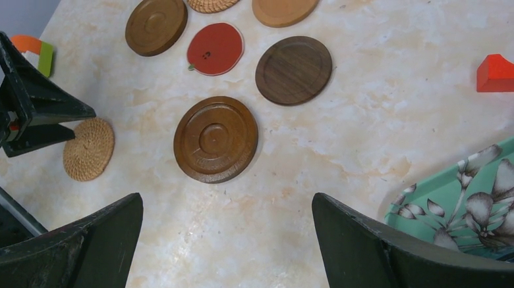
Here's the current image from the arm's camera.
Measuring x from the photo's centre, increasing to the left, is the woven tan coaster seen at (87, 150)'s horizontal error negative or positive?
Positive.
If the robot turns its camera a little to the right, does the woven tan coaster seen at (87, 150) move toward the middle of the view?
No.
